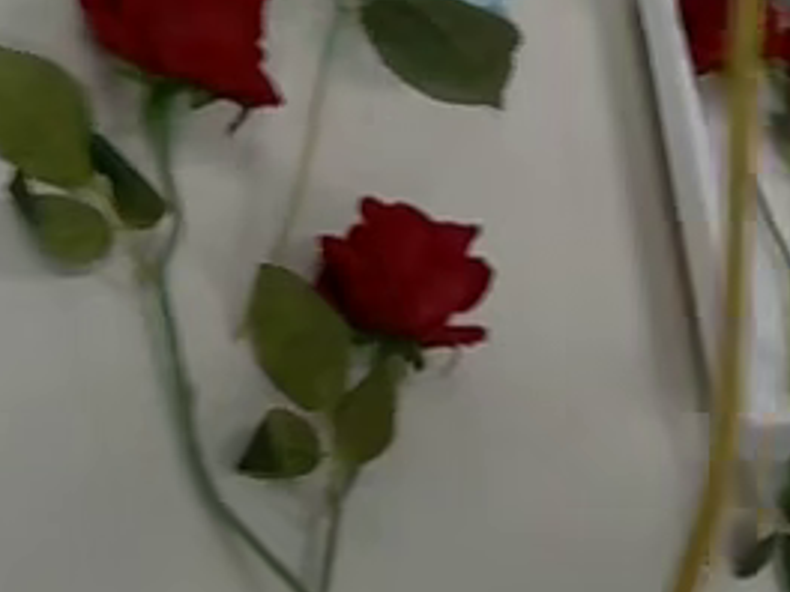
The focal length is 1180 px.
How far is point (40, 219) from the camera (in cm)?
47.5
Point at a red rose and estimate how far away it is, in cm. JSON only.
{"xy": [204, 19], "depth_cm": 49.9}
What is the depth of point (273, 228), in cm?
56.8
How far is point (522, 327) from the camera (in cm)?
66.9
